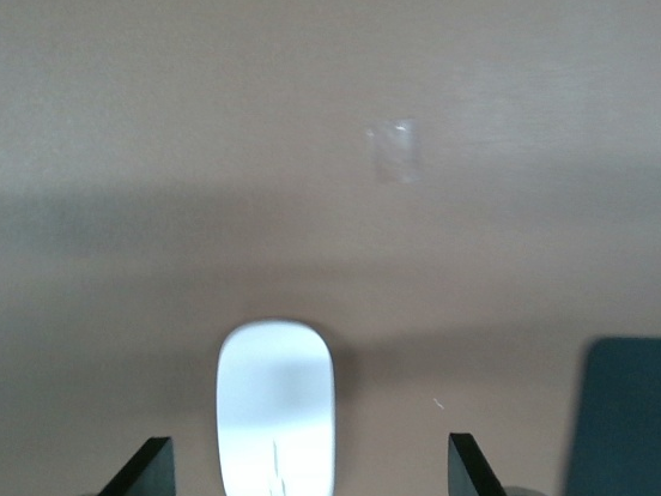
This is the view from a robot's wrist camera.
What's the camera's distance to the spot at pixel (320, 428)? (in millimetres) Digits only.

243

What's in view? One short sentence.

A white computer mouse, a small clear piece of plastic or tape, a dark rounded object and two dark gripper fingers are in view over a brownish surface.

is the camera less than 430 mm away from the mouse at (277, 419)
(yes/no)

yes

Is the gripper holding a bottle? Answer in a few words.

No, there's no bottle.

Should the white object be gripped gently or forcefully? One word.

Gently

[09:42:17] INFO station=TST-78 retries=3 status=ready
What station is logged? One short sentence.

The station logged is TST-78.

Say the depth of the spot at pixel (304, 276). (in millimetres) Digits only.

234

